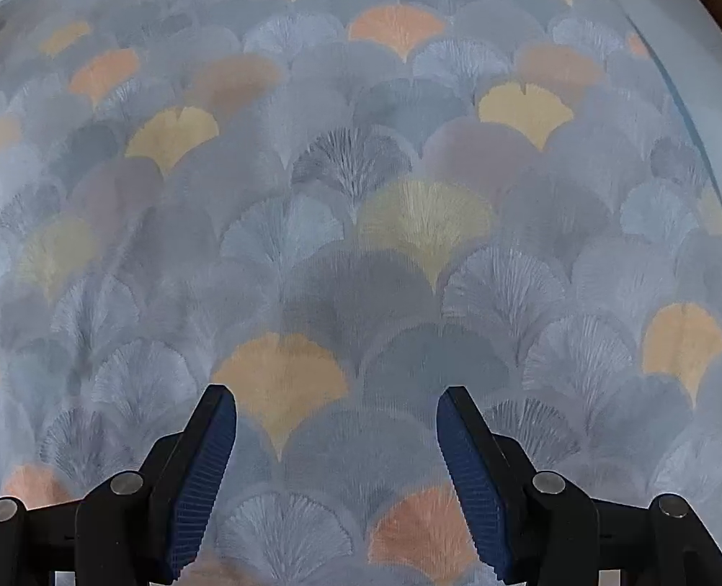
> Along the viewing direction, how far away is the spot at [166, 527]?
The spot at [166, 527] has a depth from the camera of 65 mm.
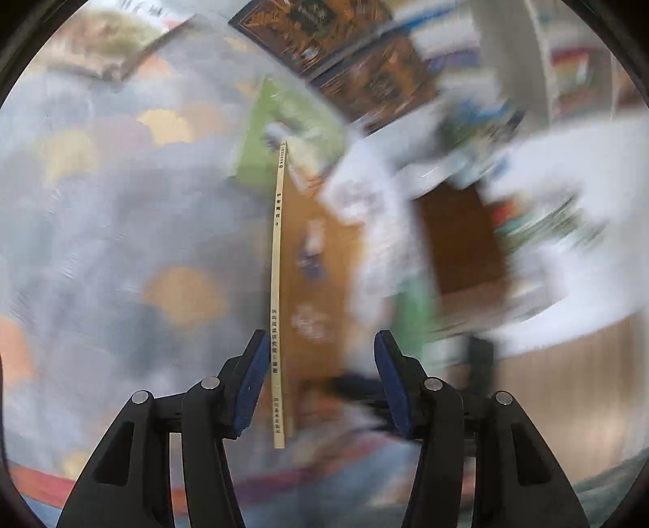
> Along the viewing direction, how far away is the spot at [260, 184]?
The spot at [260, 184] has a depth from the camera of 220 mm.
